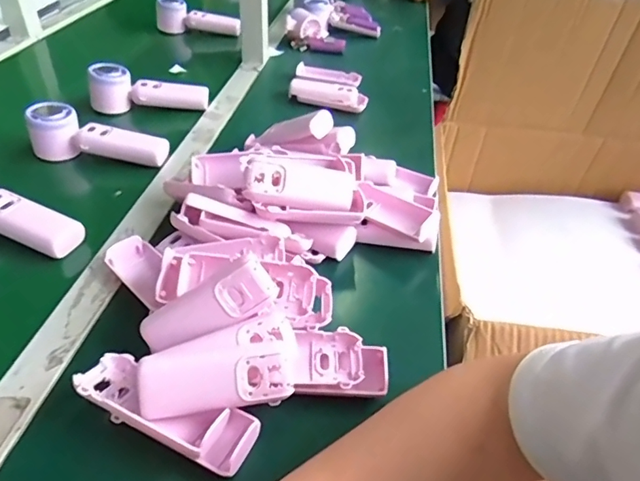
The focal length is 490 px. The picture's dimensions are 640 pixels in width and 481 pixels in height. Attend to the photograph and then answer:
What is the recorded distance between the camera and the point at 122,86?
0.70 meters

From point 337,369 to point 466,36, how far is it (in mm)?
515

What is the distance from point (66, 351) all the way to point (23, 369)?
32mm

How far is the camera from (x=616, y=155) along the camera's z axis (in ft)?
2.64

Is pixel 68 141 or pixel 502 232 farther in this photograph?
pixel 502 232

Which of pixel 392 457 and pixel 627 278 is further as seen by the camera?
pixel 627 278

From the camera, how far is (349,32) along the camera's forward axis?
3.346 ft

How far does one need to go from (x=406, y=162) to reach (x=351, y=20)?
1.127ft

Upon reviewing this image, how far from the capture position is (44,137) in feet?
1.96

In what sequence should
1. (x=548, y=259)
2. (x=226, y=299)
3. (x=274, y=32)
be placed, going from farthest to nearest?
(x=274, y=32), (x=548, y=259), (x=226, y=299)

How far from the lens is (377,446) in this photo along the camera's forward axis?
0.30 m

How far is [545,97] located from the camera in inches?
28.91

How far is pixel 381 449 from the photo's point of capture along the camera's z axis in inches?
11.88

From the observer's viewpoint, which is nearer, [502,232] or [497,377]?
[497,377]

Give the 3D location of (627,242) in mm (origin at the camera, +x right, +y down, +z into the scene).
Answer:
(463, 2, 743)

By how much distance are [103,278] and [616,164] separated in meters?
0.80

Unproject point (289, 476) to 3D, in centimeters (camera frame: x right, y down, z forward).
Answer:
(-1.8, 13.8, 29.0)

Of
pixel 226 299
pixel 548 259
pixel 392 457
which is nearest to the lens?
pixel 392 457

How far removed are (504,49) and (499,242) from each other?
11.54 inches

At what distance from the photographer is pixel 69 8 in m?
1.00

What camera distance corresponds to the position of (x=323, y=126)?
0.57 meters

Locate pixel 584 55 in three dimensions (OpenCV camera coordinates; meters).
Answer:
(0.365, -0.255, 0.682)

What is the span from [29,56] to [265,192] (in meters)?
0.73
